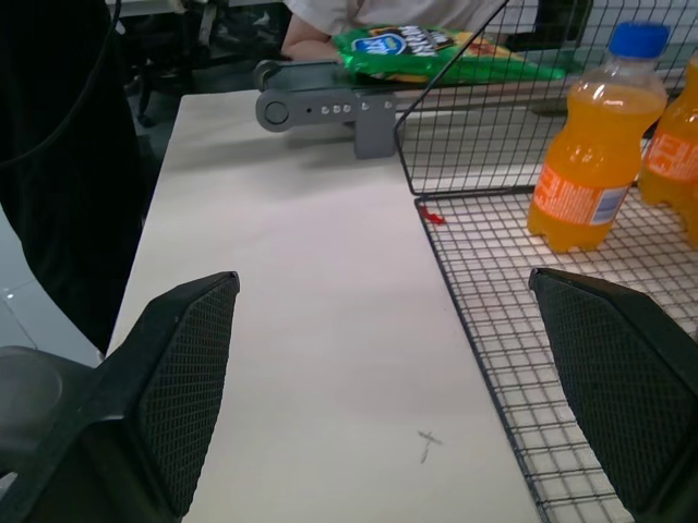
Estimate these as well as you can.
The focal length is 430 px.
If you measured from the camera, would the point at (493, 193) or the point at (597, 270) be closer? the point at (597, 270)
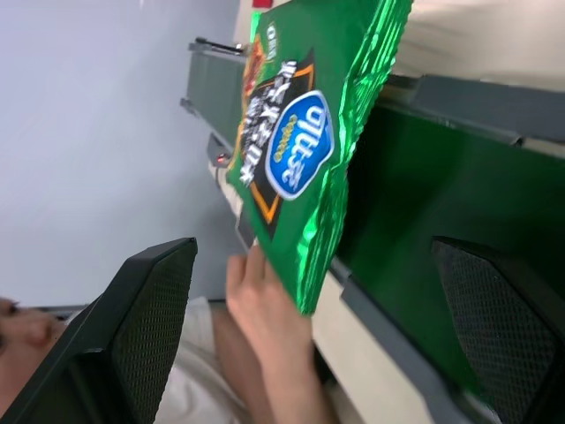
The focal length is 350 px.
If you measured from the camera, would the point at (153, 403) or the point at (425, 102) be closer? the point at (153, 403)
